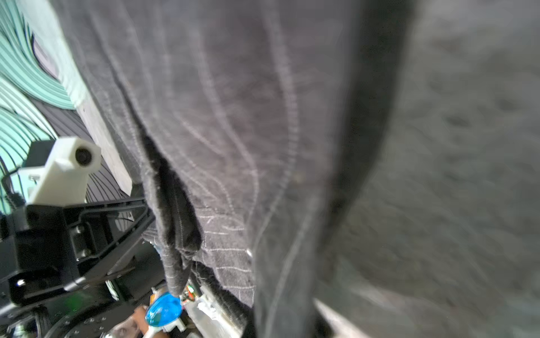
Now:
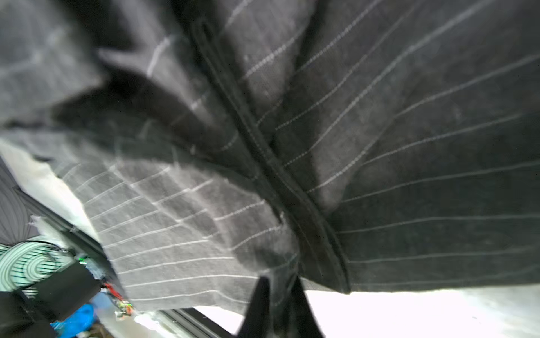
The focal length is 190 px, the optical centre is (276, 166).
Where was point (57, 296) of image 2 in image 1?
[130, 269]
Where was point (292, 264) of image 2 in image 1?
moved
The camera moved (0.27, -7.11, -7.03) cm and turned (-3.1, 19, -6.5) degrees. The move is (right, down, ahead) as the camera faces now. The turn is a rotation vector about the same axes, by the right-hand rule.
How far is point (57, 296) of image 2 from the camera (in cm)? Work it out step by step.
In image 1: (130, 269)
Lens distortion: small, but non-square pixels can throw off triangulation
Depth: about 25.9 cm
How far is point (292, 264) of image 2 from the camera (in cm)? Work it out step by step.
In image 1: it moved, so can't triangulate
Depth: about 8.2 cm
